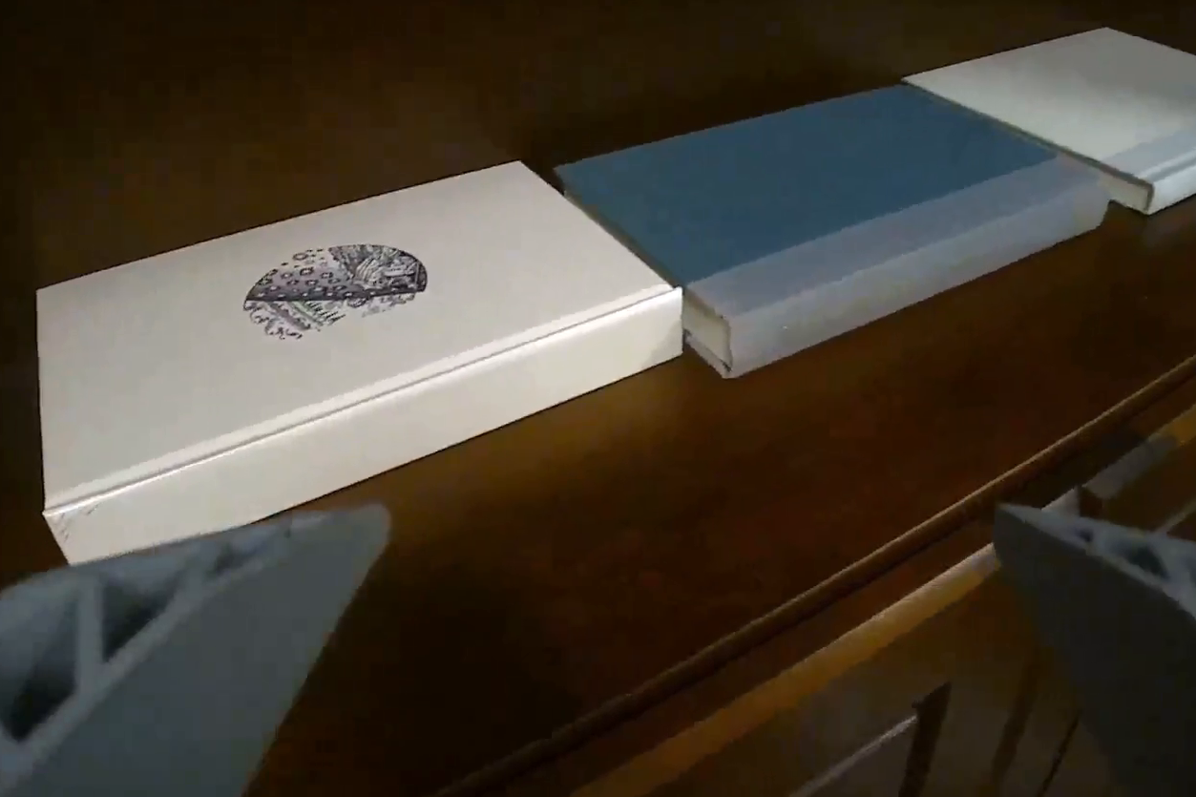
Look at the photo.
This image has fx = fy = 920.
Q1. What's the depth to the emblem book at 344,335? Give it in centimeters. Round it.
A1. Approximately 35 centimeters.

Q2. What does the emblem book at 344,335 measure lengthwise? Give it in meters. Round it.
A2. Approximately 0.23 meters.

